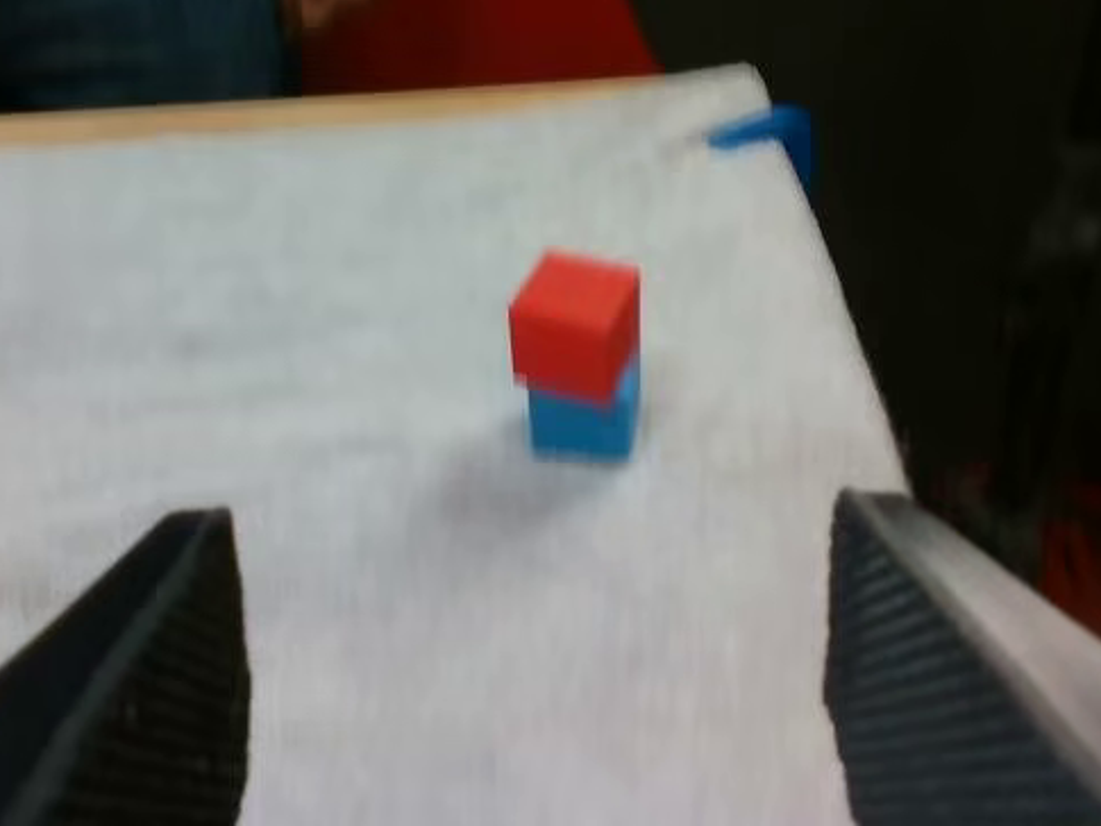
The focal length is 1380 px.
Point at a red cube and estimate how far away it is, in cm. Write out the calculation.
Pixel: (575, 314)
Edges: (557, 394), (590, 260)
Apparent size = sqrt((590 - 557)^2 + (394 - 260)^2) = 138 px
Real size ≈ 5.3 cm
Depth = focal length * real size / apparent size = 1380 * 5.3 / 138 = 53.0 cm
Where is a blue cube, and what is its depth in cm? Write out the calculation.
Pixel: (566, 427)
Edges: (530, 407), (639, 407)
Apparent size = 639 - 530 = 109 px
Real size ≈ 4.2 cm
Depth = focal length * real size / apparent size = 1380 * 4.2 / 109 = 53.2 cm
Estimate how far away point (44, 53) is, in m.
0.87
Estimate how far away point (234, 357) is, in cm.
62.0
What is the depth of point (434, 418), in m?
0.58
